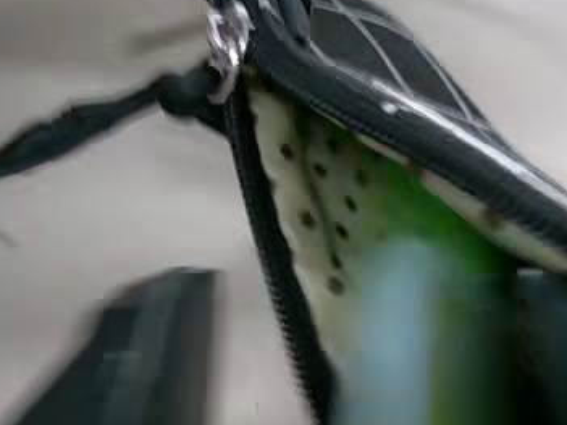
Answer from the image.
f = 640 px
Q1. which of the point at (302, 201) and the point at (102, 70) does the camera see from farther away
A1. The point at (102, 70).

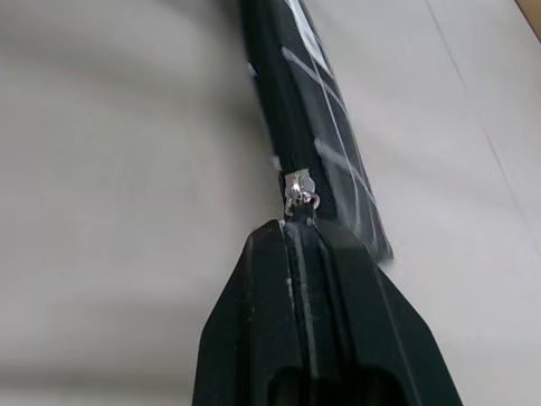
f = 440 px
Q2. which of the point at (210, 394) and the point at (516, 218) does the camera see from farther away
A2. The point at (516, 218).

